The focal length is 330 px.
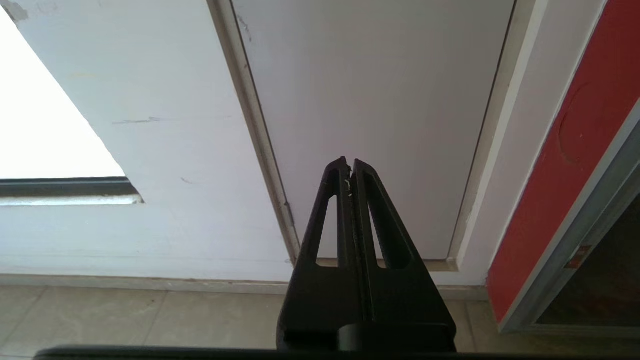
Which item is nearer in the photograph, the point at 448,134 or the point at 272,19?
the point at 272,19

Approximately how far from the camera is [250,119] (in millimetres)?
772

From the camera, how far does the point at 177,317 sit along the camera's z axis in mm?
1256

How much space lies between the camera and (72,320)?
1.30 metres

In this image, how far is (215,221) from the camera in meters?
1.01

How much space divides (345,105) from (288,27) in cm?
20.1

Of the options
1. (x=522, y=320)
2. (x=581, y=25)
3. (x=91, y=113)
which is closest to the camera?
(x=581, y=25)

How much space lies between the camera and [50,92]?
2.684 feet

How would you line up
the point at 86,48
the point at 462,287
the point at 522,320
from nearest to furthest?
the point at 86,48
the point at 522,320
the point at 462,287

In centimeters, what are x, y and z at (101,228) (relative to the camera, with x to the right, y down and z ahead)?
(-74.6, 15.5, 110.9)

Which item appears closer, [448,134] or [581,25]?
[581,25]

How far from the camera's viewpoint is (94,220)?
1081 millimetres

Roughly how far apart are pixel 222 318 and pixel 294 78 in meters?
0.96

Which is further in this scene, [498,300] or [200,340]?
[200,340]

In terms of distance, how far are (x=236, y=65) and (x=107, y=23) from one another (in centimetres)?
24.9

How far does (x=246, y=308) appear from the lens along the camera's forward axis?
1.24 metres

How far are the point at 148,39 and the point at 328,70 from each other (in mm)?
363

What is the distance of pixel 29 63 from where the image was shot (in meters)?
0.76

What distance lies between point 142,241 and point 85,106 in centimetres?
53.7

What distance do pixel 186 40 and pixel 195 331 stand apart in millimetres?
1029

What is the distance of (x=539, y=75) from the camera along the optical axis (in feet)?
2.01

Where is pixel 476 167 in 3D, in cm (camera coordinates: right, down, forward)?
(39.0, -3.9, 81.3)

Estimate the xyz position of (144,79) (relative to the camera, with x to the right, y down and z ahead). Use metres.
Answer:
(-0.380, -0.223, 0.703)
